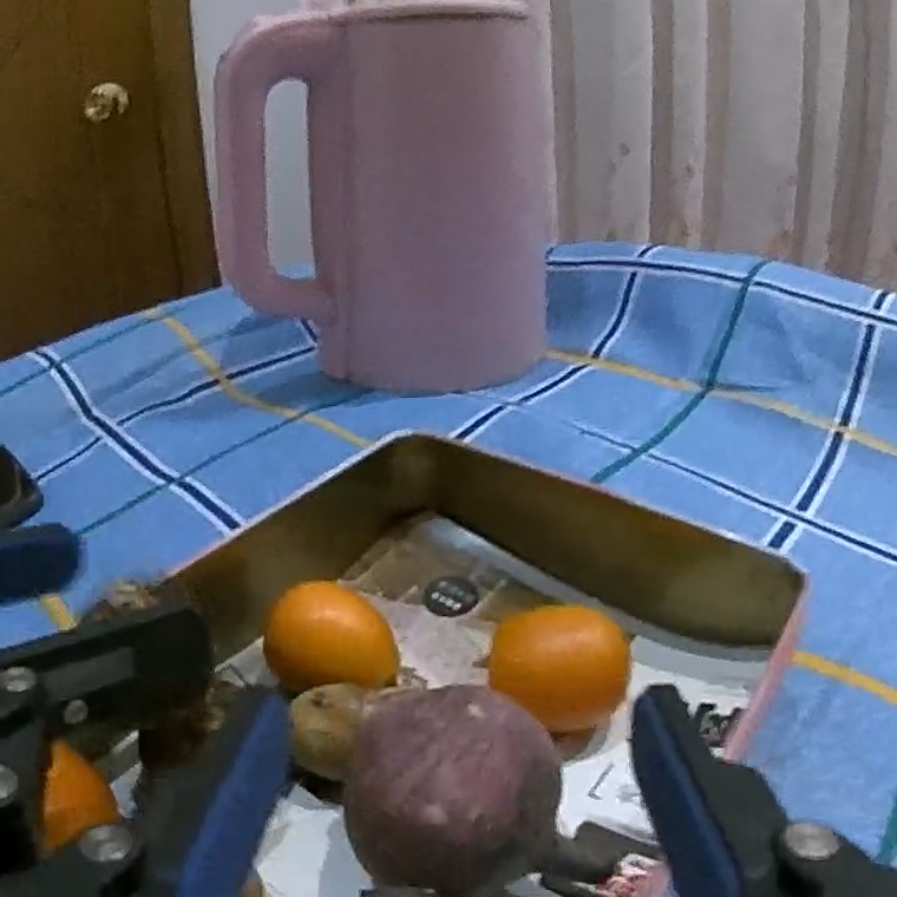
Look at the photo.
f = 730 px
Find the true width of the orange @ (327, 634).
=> roughly 37 mm
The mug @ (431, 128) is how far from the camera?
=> Around 324 mm.
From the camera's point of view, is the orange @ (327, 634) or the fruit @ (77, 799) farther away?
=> The orange is deeper.
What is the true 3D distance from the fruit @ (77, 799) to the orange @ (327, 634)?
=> ~82 mm
